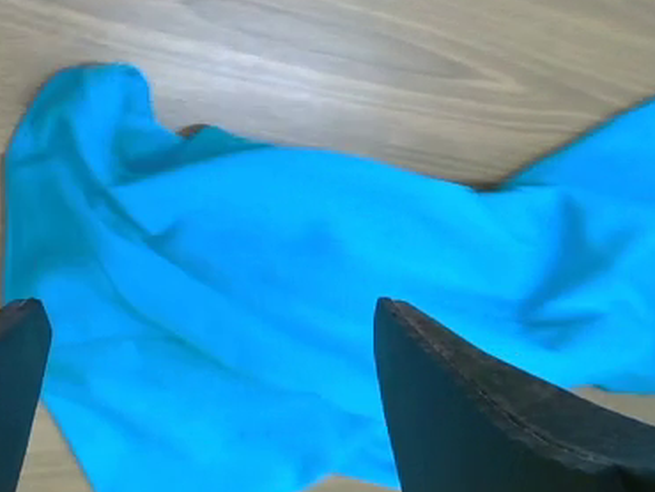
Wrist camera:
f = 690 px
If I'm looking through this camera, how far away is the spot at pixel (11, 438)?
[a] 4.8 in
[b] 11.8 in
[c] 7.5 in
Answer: [a]
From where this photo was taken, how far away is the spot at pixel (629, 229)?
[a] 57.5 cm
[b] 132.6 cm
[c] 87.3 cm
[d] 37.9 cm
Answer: [d]
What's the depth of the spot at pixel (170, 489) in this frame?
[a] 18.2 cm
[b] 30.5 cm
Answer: [b]
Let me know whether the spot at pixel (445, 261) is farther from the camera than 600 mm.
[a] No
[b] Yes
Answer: [a]
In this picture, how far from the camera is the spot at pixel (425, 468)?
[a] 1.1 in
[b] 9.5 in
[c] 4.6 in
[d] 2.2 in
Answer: [c]
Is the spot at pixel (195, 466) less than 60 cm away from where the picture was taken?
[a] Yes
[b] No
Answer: [a]
